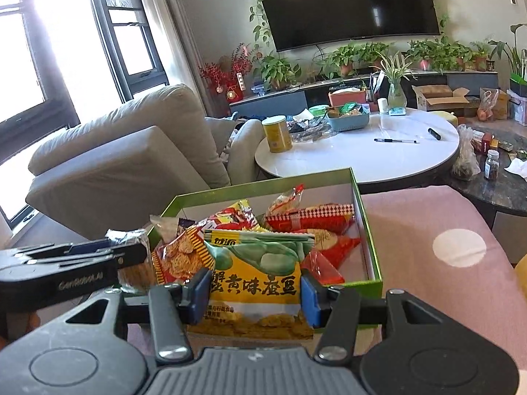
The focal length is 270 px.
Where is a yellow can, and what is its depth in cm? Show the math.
Location: (277, 134)
Opposite edges: (272, 116), (282, 152)
Span in the image = sqrt((282 - 272)**2 + (152 - 116)**2) = 37 px
Real span ~ 12.8 cm
Distance from the camera = focal length * real span / span in the image = 270 * 12.8 / 37 = 93.4 cm
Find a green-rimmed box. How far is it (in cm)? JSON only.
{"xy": [367, 229], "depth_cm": 23.9}
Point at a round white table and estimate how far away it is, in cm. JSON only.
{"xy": [360, 152], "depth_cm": 76.1}
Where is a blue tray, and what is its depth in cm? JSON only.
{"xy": [347, 120], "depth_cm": 91.3}
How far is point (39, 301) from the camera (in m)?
0.11
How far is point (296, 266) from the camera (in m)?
0.13
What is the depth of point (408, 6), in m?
1.59
